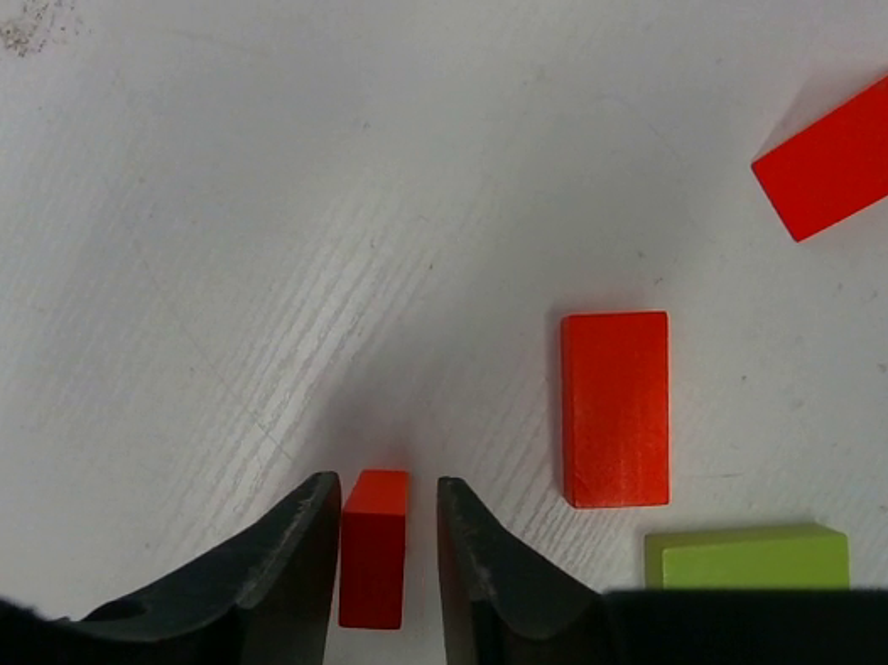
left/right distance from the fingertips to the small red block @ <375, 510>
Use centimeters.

Maybe 0.2 cm left.

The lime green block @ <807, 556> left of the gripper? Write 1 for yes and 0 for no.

0

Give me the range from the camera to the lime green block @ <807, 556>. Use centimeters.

It's roughly 17.1 cm from the lens.

